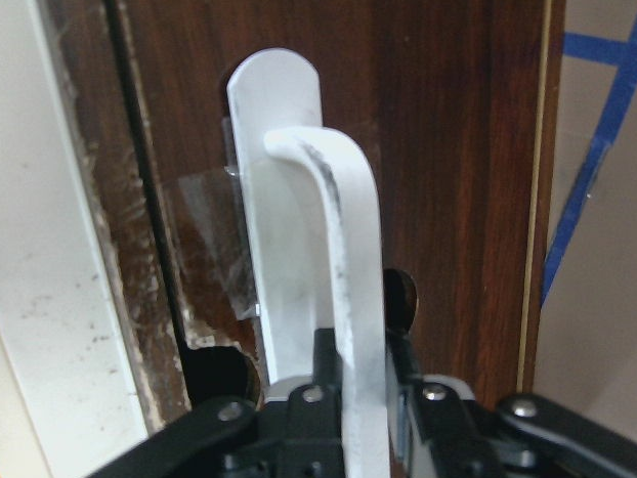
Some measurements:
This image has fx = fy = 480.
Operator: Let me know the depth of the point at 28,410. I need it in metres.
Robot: The point at 28,410 sits about 0.129 metres away.
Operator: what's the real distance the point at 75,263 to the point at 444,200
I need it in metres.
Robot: Roughly 0.136 metres.
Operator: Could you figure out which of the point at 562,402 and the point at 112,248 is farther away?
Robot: The point at 562,402, by depth.
